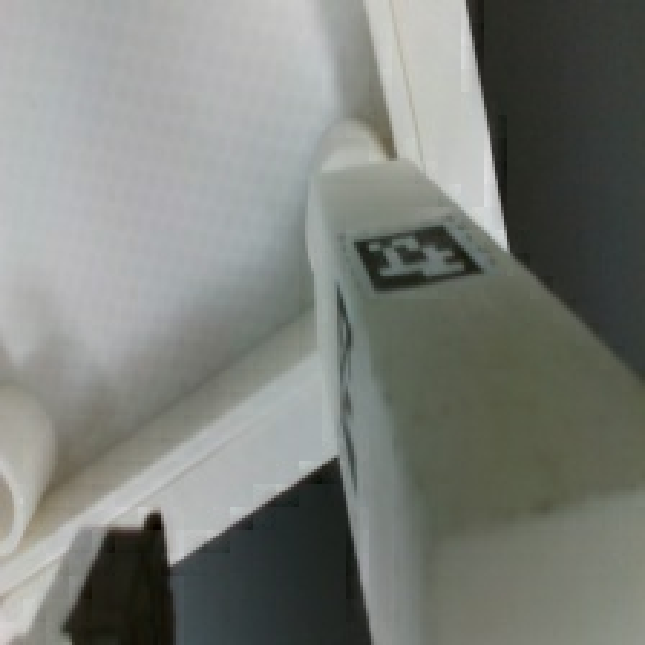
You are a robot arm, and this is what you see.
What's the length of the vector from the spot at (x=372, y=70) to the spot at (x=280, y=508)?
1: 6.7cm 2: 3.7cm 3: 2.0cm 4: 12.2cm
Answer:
4: 12.2cm
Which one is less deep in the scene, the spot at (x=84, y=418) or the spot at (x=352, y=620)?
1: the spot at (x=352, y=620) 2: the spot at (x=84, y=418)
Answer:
2: the spot at (x=84, y=418)
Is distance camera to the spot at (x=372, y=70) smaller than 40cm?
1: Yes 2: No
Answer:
1: Yes
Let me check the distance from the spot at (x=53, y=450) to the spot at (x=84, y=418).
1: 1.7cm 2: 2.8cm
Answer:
1: 1.7cm
